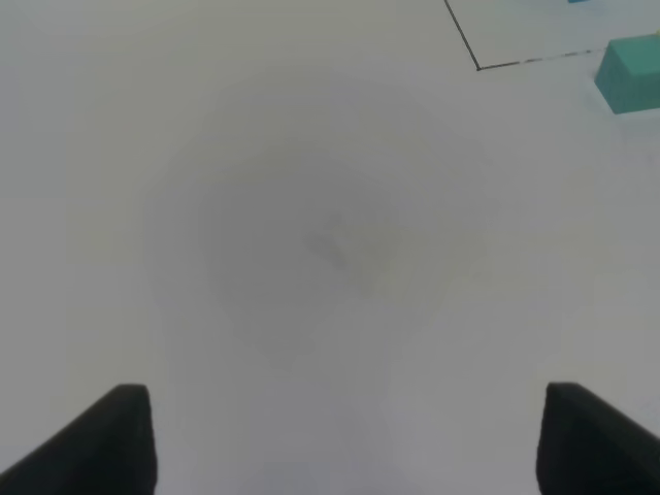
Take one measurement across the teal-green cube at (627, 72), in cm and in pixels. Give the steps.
Actual span ~ 5.7 cm
Edges: (627, 37), (627, 112)
Span in the image = 112 - 37 = 75 px
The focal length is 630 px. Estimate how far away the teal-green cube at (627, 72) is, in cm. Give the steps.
Depth = focal length * actual span / span in the image = 630 * 5.7 / 75 = 47.9 cm
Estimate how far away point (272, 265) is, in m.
0.42
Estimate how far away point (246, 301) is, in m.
0.40
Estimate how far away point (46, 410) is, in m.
0.36
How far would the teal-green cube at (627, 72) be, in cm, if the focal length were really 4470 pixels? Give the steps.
Depth = focal length * actual span / span in the image = 4470 * 5.7 / 75 = 339.7 cm
